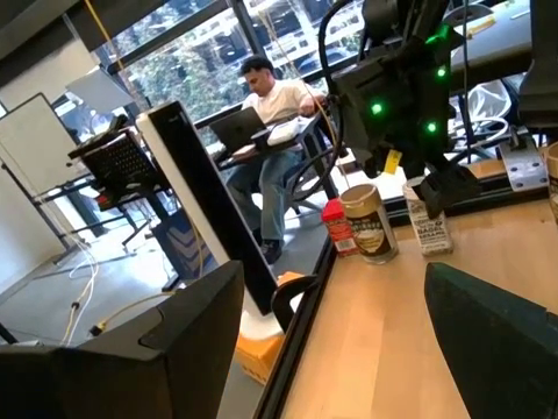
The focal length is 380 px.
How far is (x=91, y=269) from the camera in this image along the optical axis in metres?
3.986

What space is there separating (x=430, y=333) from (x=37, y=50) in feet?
14.499

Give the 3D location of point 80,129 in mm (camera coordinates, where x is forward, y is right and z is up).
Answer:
(3687, -1917, 772)

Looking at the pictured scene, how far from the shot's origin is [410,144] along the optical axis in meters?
0.412

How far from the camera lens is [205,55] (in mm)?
3446

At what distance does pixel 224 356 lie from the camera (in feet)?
0.298

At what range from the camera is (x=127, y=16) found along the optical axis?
11.138 feet

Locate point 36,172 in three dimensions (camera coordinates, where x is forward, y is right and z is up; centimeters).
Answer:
(368.4, -234.3, 35.5)

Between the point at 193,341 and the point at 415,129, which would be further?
the point at 415,129

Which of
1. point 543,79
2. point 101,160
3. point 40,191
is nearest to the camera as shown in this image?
point 543,79

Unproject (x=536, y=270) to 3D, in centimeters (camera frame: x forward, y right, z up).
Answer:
(41.8, 29.5, -7.0)

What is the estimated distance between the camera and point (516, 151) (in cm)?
62.0

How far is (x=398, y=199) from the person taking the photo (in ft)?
2.215

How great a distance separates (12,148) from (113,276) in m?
1.566

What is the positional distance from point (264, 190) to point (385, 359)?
7.090 ft

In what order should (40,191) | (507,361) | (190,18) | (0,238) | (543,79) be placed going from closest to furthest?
(507,361) < (543,79) < (190,18) < (40,191) < (0,238)

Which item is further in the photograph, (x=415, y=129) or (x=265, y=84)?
(x=265, y=84)

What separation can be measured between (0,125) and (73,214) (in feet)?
3.821

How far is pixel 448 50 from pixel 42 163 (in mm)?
4085

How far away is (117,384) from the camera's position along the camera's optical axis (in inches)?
1.89

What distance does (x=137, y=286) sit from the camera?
10.177ft
